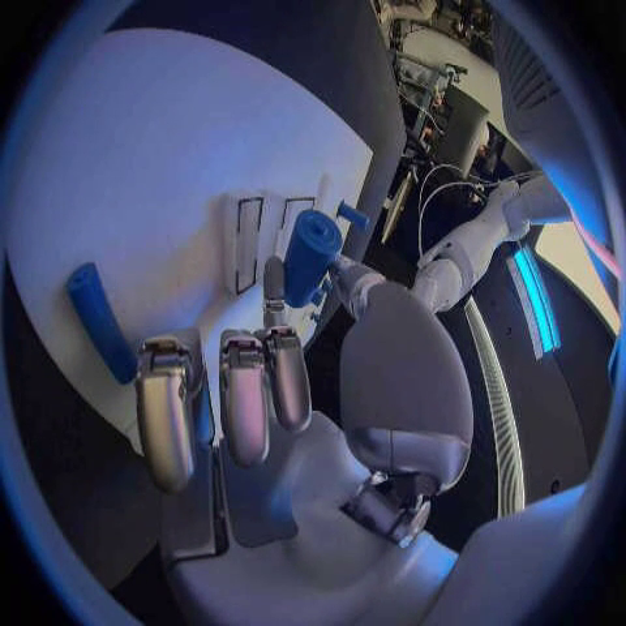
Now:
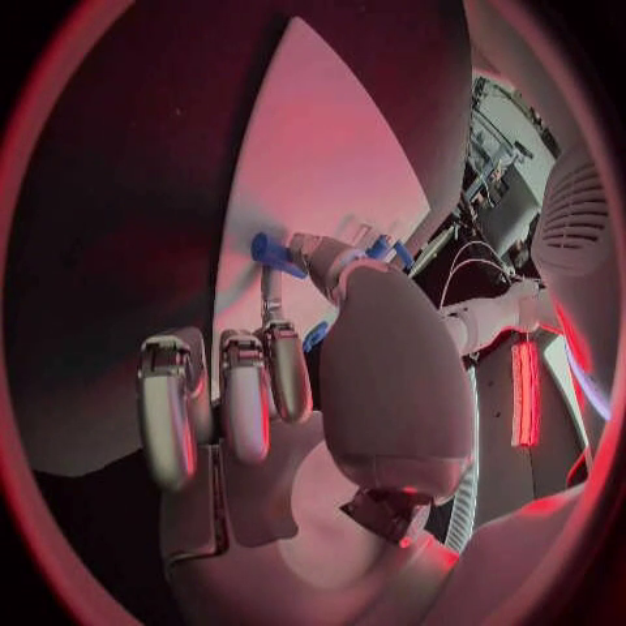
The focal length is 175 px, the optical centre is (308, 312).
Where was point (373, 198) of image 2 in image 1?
[253, 156]
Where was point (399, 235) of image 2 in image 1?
[342, 196]
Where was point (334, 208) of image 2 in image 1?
[176, 204]
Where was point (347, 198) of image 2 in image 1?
[194, 178]
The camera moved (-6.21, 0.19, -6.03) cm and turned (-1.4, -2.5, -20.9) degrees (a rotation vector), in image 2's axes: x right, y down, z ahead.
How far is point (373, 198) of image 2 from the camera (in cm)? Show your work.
Same point in image 1: (253, 156)
Lens distortion: too large to triangulate
Depth ≈ 14.6 cm
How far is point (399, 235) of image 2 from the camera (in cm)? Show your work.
Same point in image 1: (342, 196)
Lens distortion: too large to triangulate
Depth ≈ 27.7 cm
